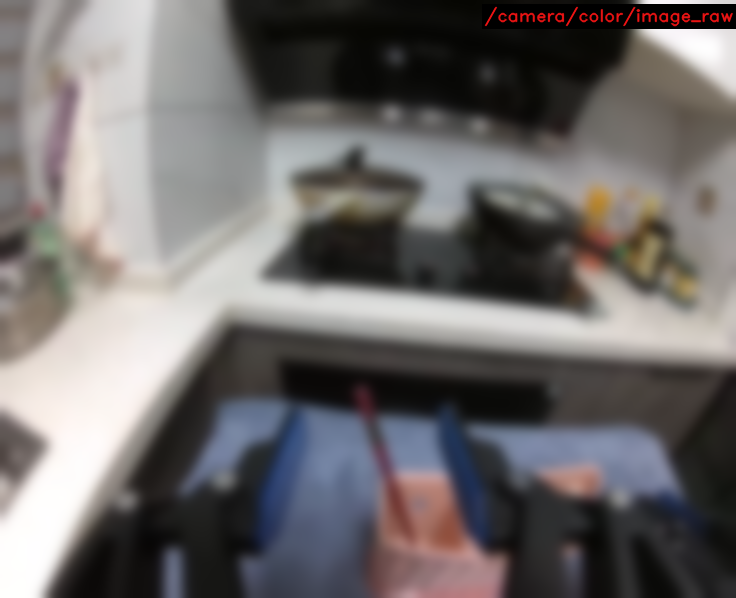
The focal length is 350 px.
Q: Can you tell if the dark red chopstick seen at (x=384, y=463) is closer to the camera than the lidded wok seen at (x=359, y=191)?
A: Yes
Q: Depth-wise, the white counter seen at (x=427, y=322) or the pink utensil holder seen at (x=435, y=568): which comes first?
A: The pink utensil holder
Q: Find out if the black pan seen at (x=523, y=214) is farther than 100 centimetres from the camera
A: No
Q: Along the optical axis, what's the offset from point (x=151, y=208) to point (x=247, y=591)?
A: -29.7 centimetres
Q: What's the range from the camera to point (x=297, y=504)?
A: 33.2 centimetres
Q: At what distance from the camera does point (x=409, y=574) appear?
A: 20.7 centimetres
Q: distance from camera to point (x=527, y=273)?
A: 77.2 centimetres
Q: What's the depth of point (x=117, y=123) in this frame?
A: 44.9 centimetres
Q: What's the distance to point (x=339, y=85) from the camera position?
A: 81.9 centimetres
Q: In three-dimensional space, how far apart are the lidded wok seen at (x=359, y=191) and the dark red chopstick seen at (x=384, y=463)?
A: 57.4 centimetres
